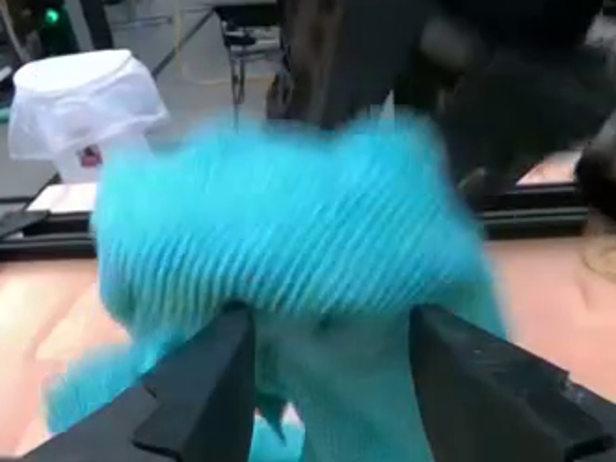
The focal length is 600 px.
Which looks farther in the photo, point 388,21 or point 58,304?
point 58,304

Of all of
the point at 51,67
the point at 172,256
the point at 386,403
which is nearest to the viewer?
the point at 172,256

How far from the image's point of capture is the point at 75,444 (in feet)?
0.195

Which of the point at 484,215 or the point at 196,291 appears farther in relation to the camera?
the point at 484,215

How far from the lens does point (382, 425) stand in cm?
12.6

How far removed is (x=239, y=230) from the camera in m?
0.102

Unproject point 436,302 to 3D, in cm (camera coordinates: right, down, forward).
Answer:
(2.3, 1.3, 11.1)

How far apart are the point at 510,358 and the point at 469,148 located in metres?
0.070

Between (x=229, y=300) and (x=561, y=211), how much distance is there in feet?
1.850

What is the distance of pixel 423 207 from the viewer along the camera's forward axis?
4.36 inches

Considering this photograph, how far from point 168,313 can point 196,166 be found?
27mm

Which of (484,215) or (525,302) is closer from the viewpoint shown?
(525,302)

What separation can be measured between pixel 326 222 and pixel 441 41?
6.4 cm

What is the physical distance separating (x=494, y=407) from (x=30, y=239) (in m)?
0.690

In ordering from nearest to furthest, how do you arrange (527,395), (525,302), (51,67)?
(527,395)
(525,302)
(51,67)

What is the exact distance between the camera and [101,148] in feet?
8.104

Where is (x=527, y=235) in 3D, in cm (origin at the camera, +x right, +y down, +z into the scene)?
(21.4, 0.5, 59.8)

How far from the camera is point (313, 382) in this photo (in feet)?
0.398

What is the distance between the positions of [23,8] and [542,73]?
5447 mm

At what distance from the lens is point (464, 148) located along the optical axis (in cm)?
14.2

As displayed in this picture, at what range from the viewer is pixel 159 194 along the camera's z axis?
4.20 inches

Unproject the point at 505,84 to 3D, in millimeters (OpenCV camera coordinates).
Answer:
(43, -32, 135)

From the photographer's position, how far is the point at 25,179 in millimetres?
3215
